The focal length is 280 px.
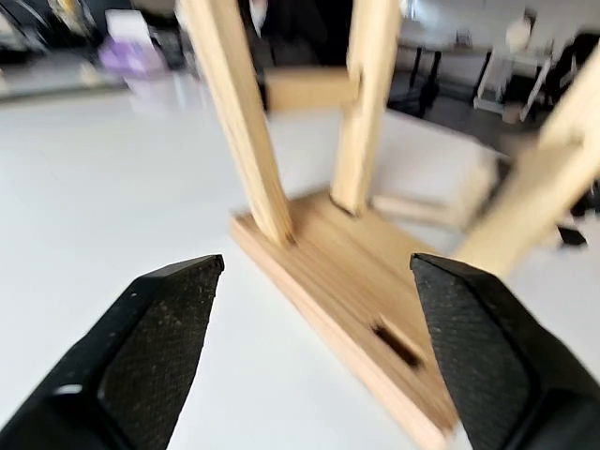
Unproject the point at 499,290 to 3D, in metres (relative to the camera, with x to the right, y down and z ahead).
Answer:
(0.044, 0.011, 0.065)

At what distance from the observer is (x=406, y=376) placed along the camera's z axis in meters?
0.170

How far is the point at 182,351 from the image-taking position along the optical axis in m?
0.073

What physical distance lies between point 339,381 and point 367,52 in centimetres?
23.6

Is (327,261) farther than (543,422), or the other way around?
(327,261)

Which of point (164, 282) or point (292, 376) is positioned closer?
point (164, 282)

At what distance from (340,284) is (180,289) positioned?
16.1 cm

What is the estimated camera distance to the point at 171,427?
6.6cm

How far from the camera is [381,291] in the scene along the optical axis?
0.221 metres

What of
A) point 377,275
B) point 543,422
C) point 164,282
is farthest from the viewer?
point 377,275

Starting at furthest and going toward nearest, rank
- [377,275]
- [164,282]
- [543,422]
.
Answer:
1. [377,275]
2. [164,282]
3. [543,422]

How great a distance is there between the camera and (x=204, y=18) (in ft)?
0.514

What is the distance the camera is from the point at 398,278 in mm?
234

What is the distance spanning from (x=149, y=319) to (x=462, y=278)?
72 millimetres

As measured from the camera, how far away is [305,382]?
0.189 m

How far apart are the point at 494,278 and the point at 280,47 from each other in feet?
3.191

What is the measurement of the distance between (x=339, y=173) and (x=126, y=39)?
76.4 cm

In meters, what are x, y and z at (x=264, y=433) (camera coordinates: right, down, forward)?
(-0.025, 0.109, 0.164)

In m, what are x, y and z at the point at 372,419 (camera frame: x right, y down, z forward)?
(0.039, 0.108, 0.175)

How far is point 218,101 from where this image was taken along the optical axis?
7.50 inches

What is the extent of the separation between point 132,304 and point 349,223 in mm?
240

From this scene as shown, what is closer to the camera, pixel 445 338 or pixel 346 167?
pixel 445 338

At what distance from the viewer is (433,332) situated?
8.4 centimetres
